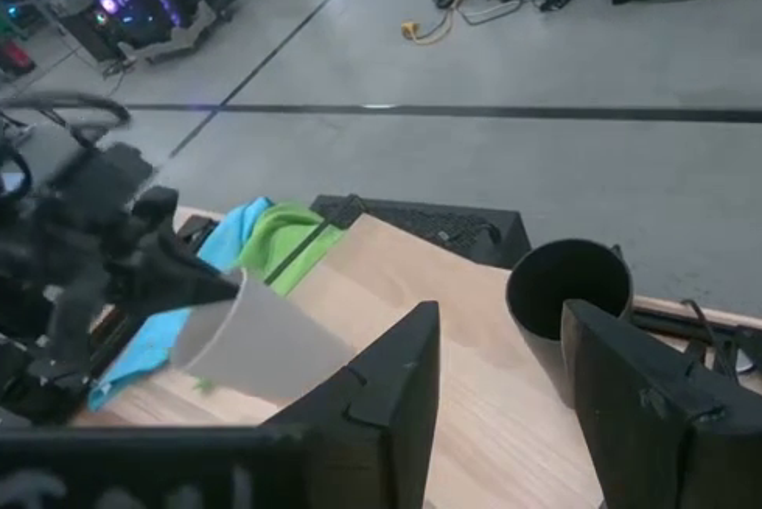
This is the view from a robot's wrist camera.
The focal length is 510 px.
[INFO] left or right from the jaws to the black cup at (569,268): right
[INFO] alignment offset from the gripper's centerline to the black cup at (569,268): right by 68 mm, down by 88 mm
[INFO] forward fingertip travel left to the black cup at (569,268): 217 mm
